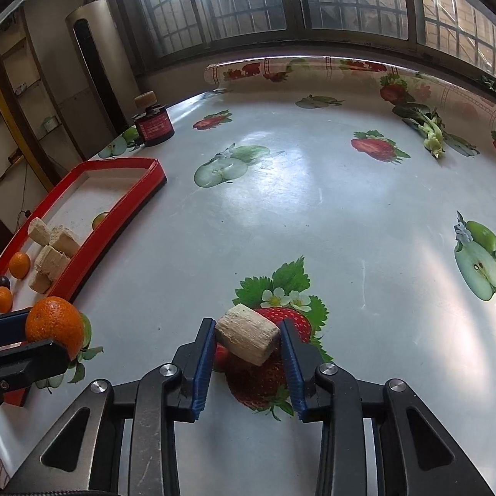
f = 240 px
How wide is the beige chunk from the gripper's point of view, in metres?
Somewhere near 0.031 m.

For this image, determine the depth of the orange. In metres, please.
I'd say 0.084 m.

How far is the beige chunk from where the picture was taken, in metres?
About 0.111 m from the camera.

